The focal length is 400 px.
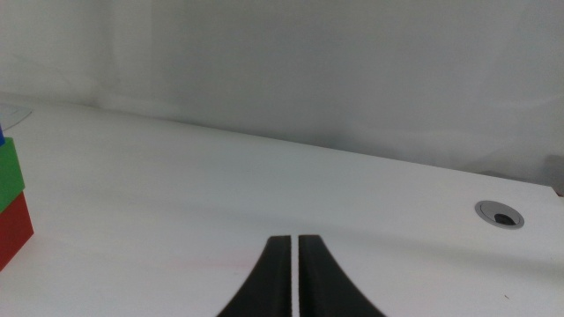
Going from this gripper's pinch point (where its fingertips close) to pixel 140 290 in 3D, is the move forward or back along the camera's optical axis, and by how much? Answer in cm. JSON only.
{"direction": "forward", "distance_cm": 20.9}

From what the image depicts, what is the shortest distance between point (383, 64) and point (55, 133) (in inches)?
17.77

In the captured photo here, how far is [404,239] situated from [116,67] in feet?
1.50

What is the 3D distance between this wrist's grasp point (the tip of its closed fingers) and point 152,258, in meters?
0.27

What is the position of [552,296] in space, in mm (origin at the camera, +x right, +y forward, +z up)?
(257, 370, -127)

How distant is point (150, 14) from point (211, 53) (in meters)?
0.09

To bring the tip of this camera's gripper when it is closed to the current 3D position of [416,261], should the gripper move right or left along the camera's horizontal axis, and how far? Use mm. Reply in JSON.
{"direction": "right", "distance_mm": 130}

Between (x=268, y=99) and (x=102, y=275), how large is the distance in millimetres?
333

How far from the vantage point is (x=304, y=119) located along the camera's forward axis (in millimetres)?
587

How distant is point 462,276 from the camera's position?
1.249ft

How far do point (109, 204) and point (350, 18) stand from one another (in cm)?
36.7

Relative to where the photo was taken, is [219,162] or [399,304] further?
[219,162]

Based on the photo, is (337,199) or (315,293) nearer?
(315,293)

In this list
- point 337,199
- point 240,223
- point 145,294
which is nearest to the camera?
point 145,294

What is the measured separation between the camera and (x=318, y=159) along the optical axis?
21.70 inches

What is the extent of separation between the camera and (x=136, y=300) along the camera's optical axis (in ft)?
1.04

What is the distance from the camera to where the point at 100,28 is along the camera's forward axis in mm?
556

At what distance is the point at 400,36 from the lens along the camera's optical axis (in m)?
0.52

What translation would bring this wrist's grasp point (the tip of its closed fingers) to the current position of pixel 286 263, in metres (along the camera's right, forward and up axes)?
(-0.005, -0.020, 0.007)

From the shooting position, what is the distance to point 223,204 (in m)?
0.44

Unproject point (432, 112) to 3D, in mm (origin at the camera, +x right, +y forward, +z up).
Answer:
(220, 563, 68)

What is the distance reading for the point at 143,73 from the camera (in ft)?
1.90

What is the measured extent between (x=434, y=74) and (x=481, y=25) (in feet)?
0.26

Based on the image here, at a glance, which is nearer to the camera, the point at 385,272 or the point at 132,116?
the point at 385,272

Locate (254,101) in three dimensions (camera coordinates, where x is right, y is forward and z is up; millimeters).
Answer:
(-32, 582, 86)

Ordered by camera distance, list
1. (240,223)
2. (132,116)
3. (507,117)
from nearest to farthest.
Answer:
(240,223) < (507,117) < (132,116)

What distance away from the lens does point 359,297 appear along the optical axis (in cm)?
8.3
